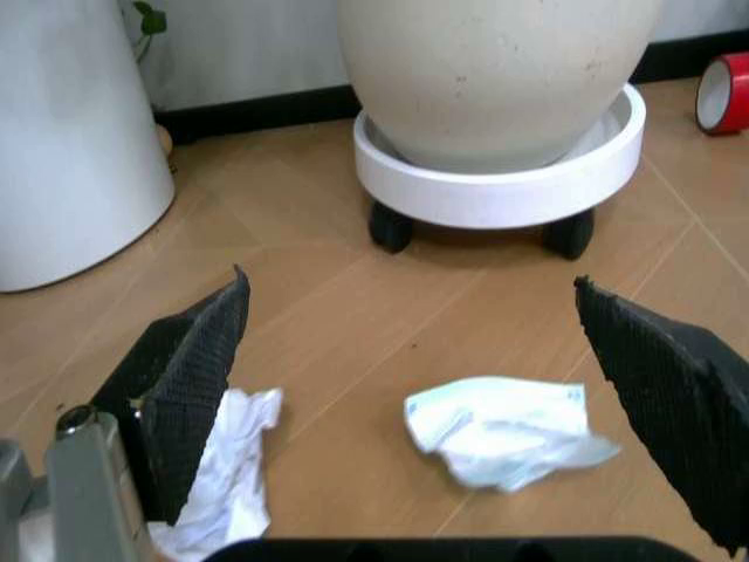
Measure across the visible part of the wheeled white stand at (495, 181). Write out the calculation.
Actual size ≈ 32.9 cm
Edge pixels: (372, 195), (635, 167)
Size in the image = √((635 - 372)² + (195 - 167)²) = 264 px
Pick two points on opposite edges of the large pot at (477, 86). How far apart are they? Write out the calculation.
Actual size ≈ 30.7 cm
Edge pixels: (355, 86), (622, 86)
Size in the image = 622 - 355 = 267 px
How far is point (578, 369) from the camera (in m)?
0.383
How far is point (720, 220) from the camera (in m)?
0.501
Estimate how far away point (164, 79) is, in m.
0.973
